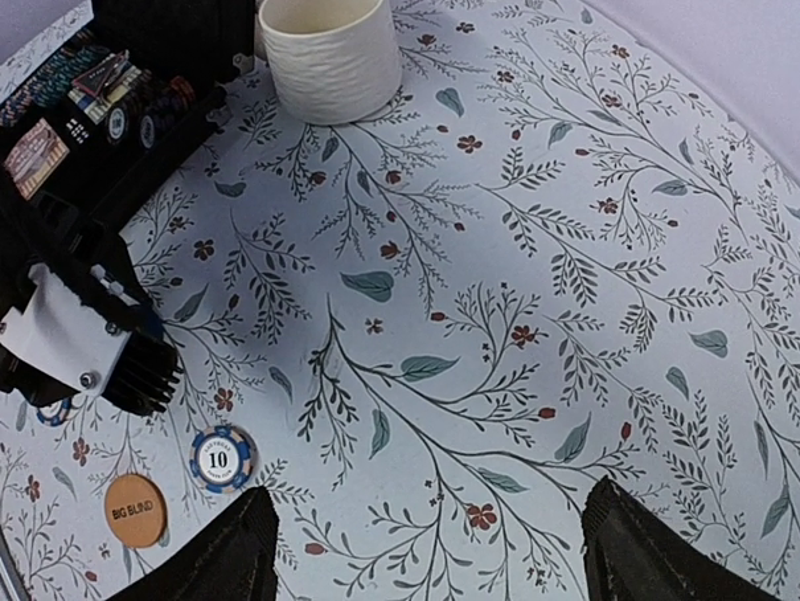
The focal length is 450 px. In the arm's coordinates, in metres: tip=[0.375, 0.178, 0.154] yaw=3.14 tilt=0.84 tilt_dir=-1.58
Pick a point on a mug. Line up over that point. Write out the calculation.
Mug: pixel (327, 21)
Going straight down, the gripper lands at: (429, 482)
Gap right in the image ≈ -0.069 m
Gap up in the image ≈ 0.313 m
Image right, in the arm's axes = (cos(yaw), sin(yaw)) = (cos(3.14), sin(3.14)) = (-1.000, 0.002)
Image up, in the arm's axes = (-sin(yaw), cos(yaw)) = (-0.002, -1.000)
Move = gap right · image right + gap up · image up = -0.069 · (-1.000, 0.002) + 0.313 · (-0.002, -1.000) = (0.068, -0.313) m
Target = tip + move = (0.375, 0.178) + (0.068, -0.313) = (0.443, -0.135) m
Distance to move = √(0.068² + (-0.313)²) = 0.320 m
Lined up to begin with (within 0.02 m)? 0.320 ≥ 0.02, so no
